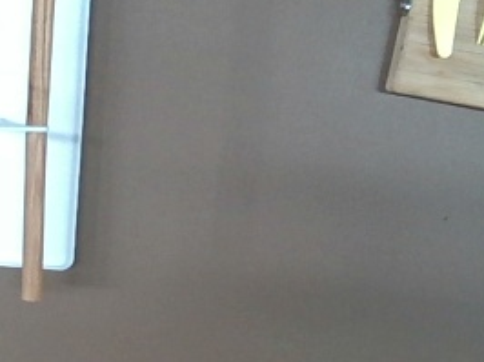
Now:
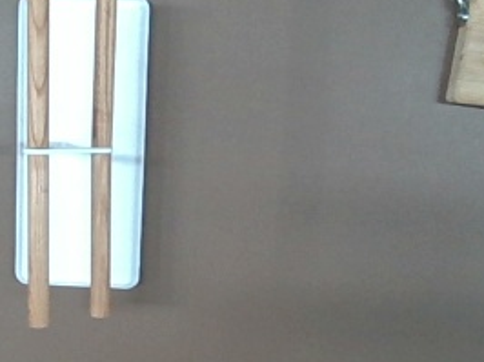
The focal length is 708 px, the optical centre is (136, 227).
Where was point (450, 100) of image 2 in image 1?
[389, 90]
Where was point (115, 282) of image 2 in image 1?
[48, 264]
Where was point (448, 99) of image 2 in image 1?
[388, 88]
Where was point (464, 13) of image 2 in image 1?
[407, 3]
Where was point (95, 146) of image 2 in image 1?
[30, 124]
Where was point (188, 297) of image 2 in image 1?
[123, 280]
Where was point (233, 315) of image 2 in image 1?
[168, 299]
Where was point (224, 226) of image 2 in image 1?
[162, 209]
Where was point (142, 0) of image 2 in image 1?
out of view
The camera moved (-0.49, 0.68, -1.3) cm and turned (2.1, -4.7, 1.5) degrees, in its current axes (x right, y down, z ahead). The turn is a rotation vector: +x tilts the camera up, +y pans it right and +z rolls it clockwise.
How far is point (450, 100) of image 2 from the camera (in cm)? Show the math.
Same point in image 1: (389, 90)
Lens distortion: small
Corrected for the turn = (389, 90) rotated by (-2.1, 4.7, -1.5) degrees = (451, 105)
Disparity in y = 105 - 100 = 5 px, too small to triangulate
Estimated depth ≈ 57.2 cm
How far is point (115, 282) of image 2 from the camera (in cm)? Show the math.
Same point in image 1: (48, 264)
Lens distortion: small
Corrected for the turn = (48, 264) rotated by (-2.1, 4.7, -1.5) degrees = (108, 291)
Disparity in y = 291 - 282 = 9 px, too small to triangulate
Estimated depth ≈ 59.1 cm
